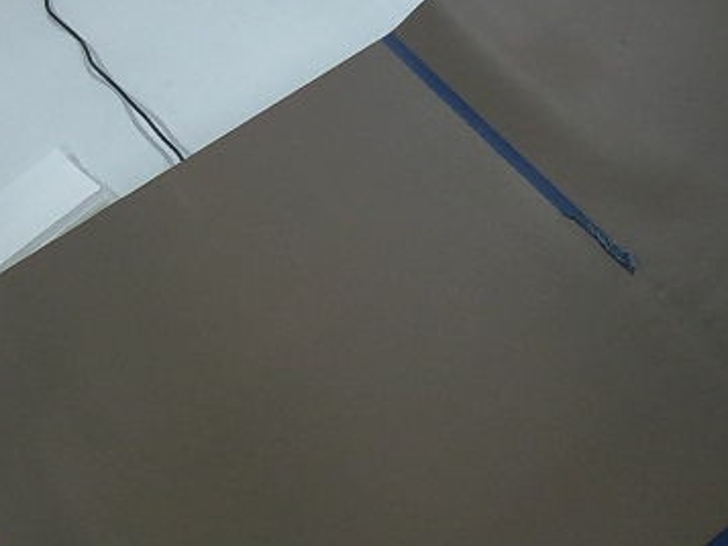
Question: What is the depth value of the spot at pixel 669,174 in cm? Format: JSON
Answer: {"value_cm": 60.8}

Question: Along the viewing direction, how far away is the spot at pixel 247,253 in cm? Format: JSON
Answer: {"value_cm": 61.0}

Question: Tell me the distance between the camera and the spot at pixel 504,84. Answer in cm. Format: JSON
Answer: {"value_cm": 65.7}

Question: Depth to the spot at pixel 523,284, please. Answer in cm. Format: JSON
Answer: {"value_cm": 58.0}

